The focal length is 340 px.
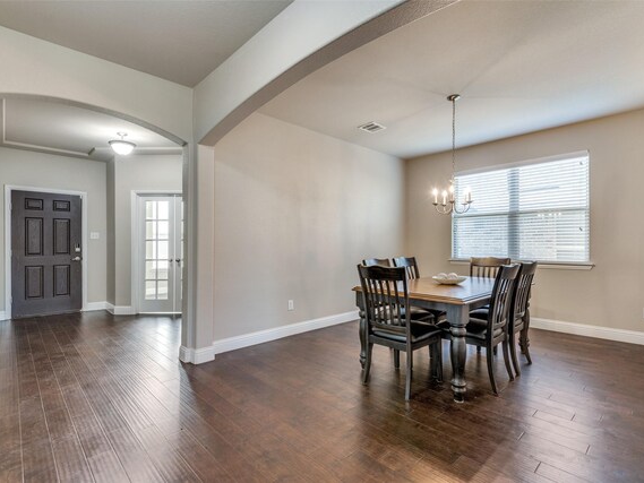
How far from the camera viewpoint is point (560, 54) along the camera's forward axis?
8.87ft

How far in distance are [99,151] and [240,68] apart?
13.2 feet

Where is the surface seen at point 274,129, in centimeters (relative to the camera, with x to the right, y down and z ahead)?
(-59, -140, 420)

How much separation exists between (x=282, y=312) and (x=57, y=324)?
350 centimetres

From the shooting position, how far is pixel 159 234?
5.80m

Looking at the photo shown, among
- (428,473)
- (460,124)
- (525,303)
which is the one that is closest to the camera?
(428,473)

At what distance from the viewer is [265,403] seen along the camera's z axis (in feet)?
8.29

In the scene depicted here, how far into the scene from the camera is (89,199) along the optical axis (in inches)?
240

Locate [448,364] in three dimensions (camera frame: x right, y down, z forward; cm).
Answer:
(125, 121, 329)

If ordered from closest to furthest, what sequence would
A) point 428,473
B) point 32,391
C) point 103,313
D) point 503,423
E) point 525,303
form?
point 428,473, point 503,423, point 32,391, point 525,303, point 103,313

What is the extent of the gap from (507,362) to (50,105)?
17.3ft

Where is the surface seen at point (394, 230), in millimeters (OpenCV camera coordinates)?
(1282, -200, 5927)

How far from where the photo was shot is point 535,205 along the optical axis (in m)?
4.71

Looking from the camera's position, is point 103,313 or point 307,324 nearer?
point 307,324

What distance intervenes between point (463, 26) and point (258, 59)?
148cm

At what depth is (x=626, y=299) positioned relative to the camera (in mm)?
4007

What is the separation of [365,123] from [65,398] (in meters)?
4.10

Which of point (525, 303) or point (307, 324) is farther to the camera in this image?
point (307, 324)

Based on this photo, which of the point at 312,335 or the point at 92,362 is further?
the point at 312,335

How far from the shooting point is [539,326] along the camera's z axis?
4.61m

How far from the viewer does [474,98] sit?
3519 millimetres

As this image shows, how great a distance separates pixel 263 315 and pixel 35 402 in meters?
2.13

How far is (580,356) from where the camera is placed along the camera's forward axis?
11.4ft
